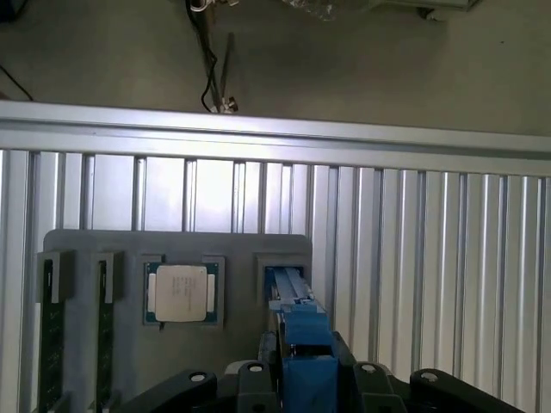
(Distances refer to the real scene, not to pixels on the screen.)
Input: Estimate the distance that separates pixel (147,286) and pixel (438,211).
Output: Estimated: 25.0 centimetres.
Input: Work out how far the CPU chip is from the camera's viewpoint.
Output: The CPU chip sits about 24.9 centimetres away.
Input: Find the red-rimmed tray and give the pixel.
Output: I can't see the red-rimmed tray here.
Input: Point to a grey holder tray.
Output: (242,345)
